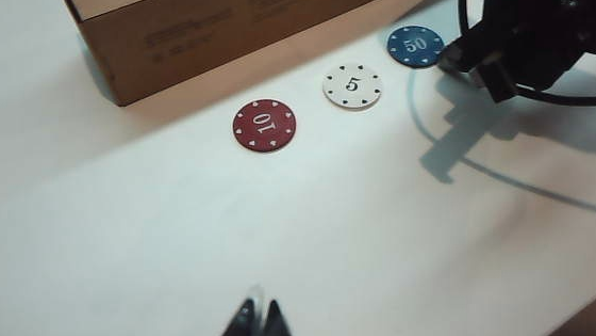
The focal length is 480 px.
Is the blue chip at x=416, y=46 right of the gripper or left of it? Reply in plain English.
To bring the tool in line with the blue chip at x=416, y=46, nudge it right.
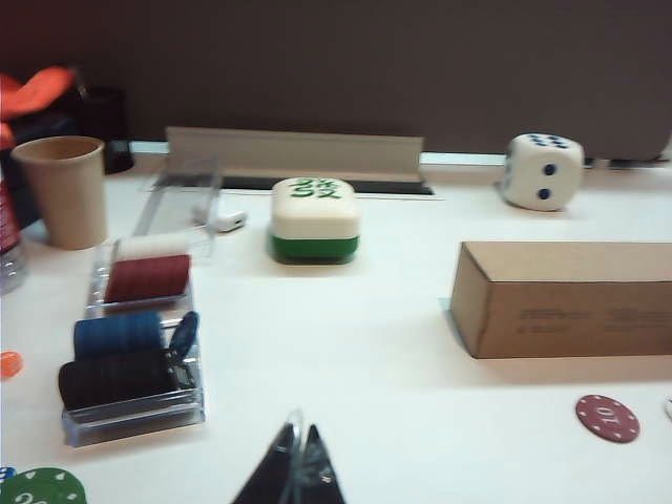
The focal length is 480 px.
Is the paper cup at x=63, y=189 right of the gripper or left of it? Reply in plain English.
To bring the tool in line with the paper cup at x=63, y=189, nudge it left.
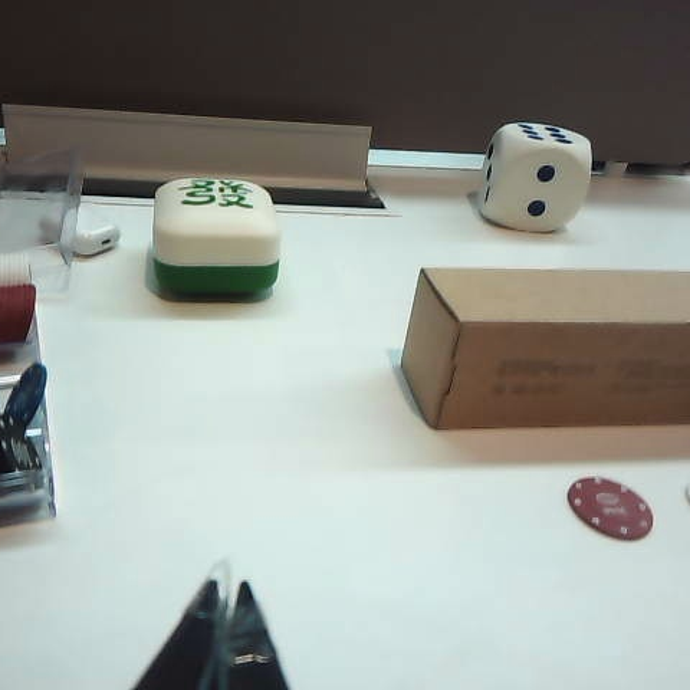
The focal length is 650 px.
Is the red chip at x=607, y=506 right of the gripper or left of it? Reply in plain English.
To bring the tool in line with the red chip at x=607, y=506, nudge it right.
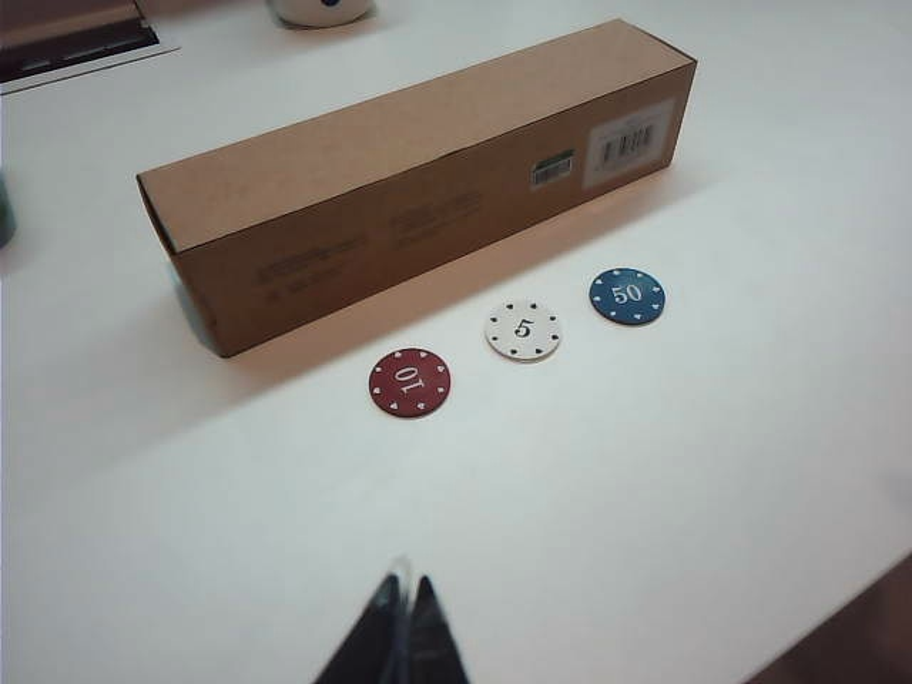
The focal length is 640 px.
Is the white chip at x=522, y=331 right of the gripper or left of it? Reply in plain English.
To bring the tool in line with the white chip at x=522, y=331, nudge it right.
